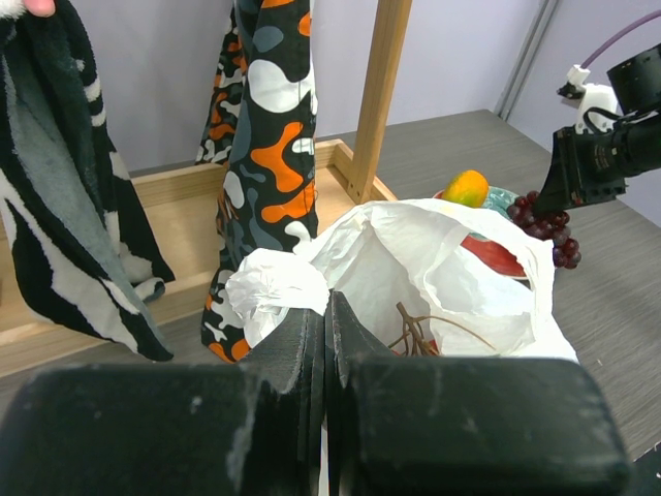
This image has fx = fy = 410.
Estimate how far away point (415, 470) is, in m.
0.029
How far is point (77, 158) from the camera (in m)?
0.260
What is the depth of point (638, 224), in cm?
72.2
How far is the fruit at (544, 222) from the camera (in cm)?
56.8
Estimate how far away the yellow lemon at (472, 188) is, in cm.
65.2
